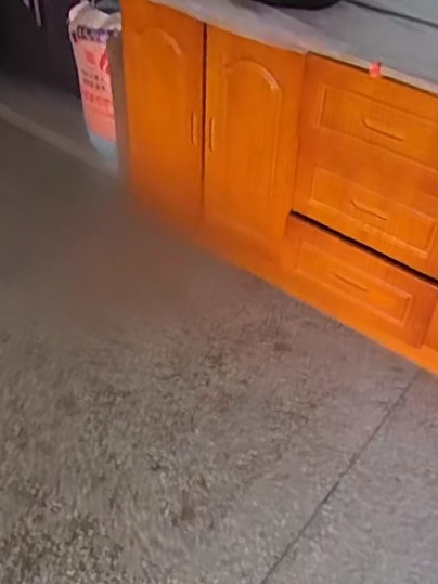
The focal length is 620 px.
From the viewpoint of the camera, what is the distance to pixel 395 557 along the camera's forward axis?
116.9 centimetres

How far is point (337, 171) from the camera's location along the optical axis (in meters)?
1.340

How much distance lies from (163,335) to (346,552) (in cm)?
66.5

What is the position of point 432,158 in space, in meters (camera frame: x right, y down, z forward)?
(0.412, -0.258, 1.162)

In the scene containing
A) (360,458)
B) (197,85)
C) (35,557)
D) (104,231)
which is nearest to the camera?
(35,557)

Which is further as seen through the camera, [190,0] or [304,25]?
[190,0]

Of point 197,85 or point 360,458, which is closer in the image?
point 360,458

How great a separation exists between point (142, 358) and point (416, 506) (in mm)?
700

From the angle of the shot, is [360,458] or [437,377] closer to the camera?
[360,458]

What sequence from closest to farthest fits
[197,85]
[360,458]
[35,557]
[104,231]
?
[35,557]
[360,458]
[197,85]
[104,231]

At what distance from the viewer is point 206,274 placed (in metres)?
1.675

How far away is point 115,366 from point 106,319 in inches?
8.39

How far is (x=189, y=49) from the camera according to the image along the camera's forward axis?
1410mm

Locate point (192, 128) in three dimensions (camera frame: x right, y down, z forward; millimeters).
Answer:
(-67, -413, 1550)

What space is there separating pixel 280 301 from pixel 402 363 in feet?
1.156

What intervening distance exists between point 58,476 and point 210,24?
996 mm

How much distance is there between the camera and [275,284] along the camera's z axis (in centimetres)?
166.2

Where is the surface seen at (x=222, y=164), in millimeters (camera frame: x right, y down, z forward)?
(10, -323, 1552)

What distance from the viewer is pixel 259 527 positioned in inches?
47.43

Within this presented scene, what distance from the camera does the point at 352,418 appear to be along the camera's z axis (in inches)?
55.27

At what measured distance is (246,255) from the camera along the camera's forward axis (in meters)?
1.652

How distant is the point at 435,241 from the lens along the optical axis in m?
1.277

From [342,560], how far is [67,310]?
38.63 inches
